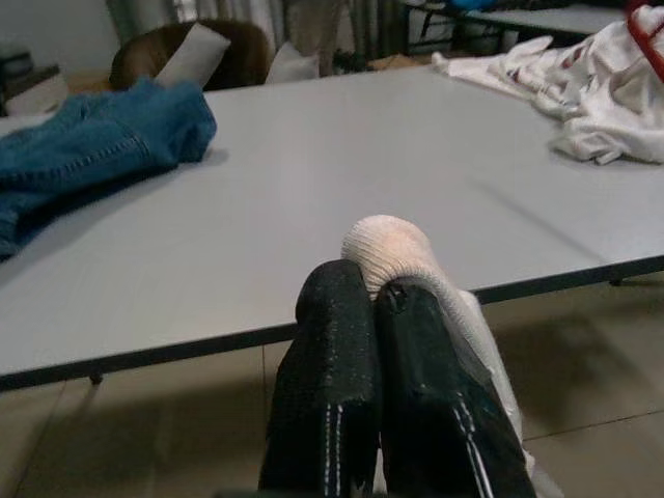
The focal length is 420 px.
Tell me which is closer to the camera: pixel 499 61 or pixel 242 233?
pixel 242 233

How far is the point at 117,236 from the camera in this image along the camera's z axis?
0.384 metres

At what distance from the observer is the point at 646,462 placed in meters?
0.831

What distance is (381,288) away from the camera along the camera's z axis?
0.271ft

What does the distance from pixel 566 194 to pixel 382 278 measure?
1.198 ft

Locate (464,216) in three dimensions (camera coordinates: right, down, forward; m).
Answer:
(0.112, -0.029, 0.363)

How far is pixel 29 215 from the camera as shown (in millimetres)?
392

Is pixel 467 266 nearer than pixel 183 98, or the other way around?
pixel 467 266

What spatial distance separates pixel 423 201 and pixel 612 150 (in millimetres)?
210

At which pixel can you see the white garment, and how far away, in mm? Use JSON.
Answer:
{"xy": [389, 247], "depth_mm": 91}

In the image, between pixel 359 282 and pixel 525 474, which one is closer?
pixel 525 474

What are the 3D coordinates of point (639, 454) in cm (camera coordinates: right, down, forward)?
(61.4, 40.9, 84.3)

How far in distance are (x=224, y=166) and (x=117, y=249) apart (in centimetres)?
17.0

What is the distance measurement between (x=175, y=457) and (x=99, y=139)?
745 mm

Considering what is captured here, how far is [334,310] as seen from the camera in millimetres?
72

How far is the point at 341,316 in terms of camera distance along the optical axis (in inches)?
2.78

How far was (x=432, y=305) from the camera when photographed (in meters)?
0.076

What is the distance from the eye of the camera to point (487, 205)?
0.375 metres
